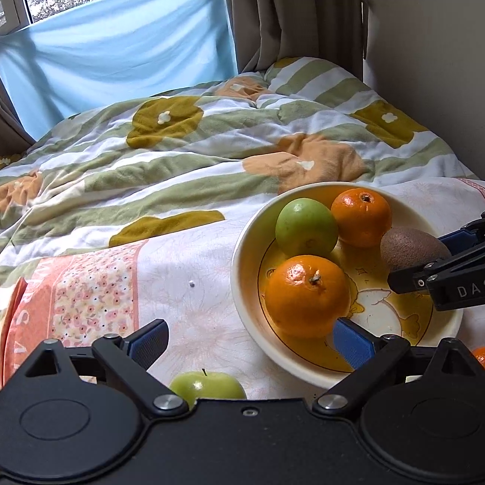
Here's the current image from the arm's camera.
### If the brown fuzzy stickered kiwi at pixel (404,246) were slid straight toward the green apple at pixel (305,226), would it move right or left across the image?
left

### If the brown fuzzy stickered kiwi at pixel (404,246) slid steadily rightward across the picture while the orange at pixel (307,293) stayed put, would their side-to-side gap shrink at first?
no

